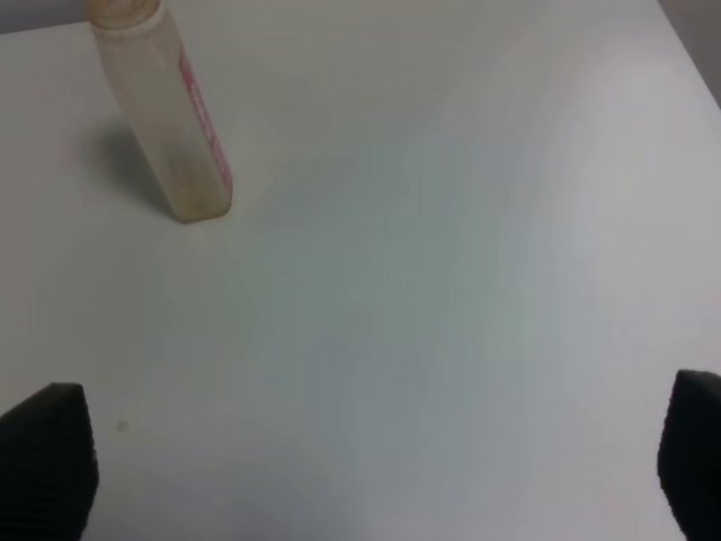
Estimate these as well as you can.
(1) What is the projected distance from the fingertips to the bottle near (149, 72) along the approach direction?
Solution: 25.1 cm
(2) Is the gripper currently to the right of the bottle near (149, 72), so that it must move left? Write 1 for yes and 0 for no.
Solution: 1
